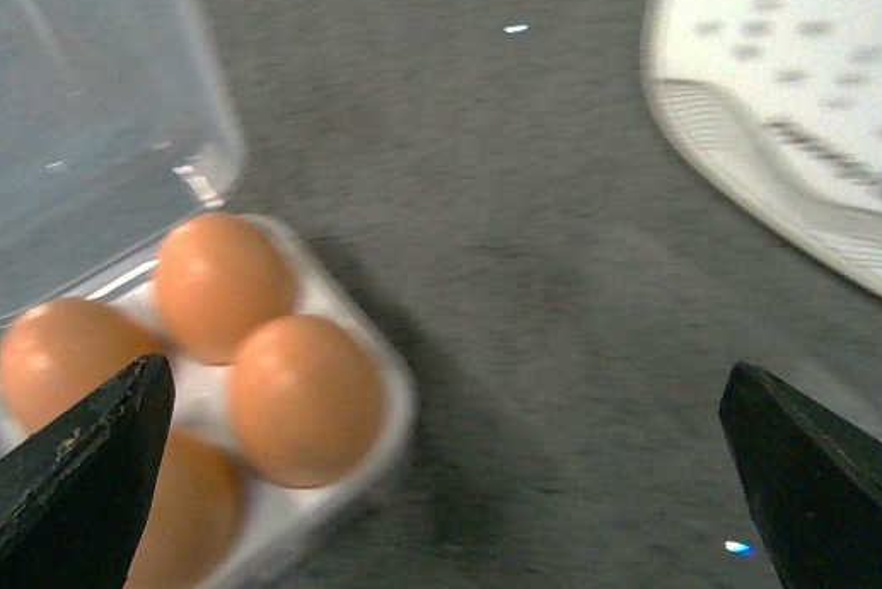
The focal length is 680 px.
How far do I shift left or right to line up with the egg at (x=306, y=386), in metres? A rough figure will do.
About 0.03 m to the left, I think.

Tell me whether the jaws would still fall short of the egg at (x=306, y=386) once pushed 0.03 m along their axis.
Yes

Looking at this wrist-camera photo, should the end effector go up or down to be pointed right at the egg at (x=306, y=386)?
Looks like down.

